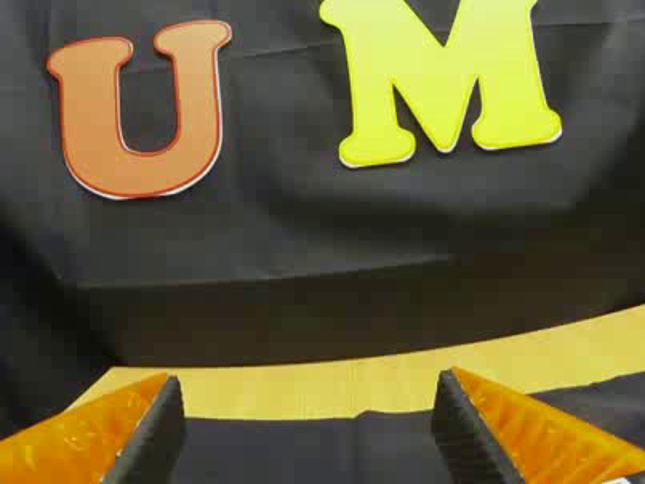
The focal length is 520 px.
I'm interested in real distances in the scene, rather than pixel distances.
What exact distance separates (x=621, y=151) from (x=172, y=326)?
721 millimetres

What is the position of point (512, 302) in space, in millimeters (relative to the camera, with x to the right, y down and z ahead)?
(281, 107, 721)

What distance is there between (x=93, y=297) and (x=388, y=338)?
16.91 inches

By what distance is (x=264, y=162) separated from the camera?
0.665 metres

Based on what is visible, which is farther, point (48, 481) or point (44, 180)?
point (44, 180)

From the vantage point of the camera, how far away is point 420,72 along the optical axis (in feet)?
2.118

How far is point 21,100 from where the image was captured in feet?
2.135

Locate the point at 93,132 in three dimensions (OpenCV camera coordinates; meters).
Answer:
(-0.324, -0.168, 0.654)

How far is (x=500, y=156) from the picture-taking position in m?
0.666

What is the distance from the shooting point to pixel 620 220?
2.271 ft

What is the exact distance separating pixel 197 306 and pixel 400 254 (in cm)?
29.3

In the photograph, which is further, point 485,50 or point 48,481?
point 485,50

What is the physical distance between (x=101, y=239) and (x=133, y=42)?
1.057 ft

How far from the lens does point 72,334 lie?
2.412 feet

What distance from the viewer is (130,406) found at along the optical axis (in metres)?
0.128

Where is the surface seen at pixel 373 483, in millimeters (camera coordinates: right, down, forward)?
(44, 241, 402)

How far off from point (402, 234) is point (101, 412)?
592mm

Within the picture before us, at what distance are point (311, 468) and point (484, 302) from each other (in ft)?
1.309

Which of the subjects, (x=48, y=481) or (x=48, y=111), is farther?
(x=48, y=111)

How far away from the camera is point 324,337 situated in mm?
714

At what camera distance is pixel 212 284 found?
692mm
